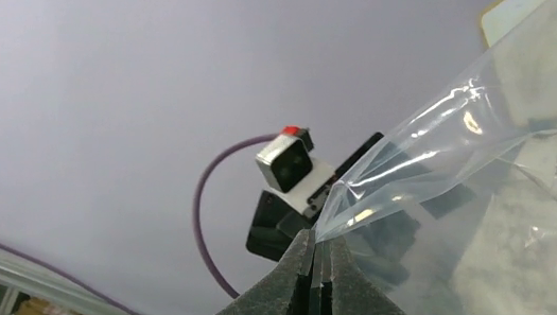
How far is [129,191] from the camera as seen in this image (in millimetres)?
844

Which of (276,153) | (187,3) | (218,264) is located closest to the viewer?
(276,153)

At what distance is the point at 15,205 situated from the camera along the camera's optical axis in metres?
0.85

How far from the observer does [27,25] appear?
2.684 ft

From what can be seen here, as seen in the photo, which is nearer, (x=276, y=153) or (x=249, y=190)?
(x=276, y=153)

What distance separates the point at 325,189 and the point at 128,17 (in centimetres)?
53.7

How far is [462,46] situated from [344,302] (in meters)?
0.81

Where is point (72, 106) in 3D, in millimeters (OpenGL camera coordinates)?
(-341, 84, -830)

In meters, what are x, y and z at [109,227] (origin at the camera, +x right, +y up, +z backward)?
(-0.294, -0.125, -0.853)

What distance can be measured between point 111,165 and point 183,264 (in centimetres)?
21.3

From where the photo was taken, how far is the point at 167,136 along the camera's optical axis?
830 mm

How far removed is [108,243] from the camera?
0.86m

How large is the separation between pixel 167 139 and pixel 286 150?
1.502 feet

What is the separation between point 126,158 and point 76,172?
3.46 inches

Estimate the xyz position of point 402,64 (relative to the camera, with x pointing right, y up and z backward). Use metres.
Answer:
(0.222, 0.166, -0.804)

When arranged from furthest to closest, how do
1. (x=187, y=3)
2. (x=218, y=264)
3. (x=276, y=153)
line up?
(x=218, y=264), (x=187, y=3), (x=276, y=153)

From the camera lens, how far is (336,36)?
31.58 inches

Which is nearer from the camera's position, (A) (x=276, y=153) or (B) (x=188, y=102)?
(A) (x=276, y=153)

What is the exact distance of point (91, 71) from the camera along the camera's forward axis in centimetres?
82.2

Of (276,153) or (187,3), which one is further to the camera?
(187,3)

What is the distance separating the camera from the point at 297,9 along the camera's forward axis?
0.80 metres

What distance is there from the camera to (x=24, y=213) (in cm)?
85.4

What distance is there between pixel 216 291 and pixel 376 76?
19.22 inches
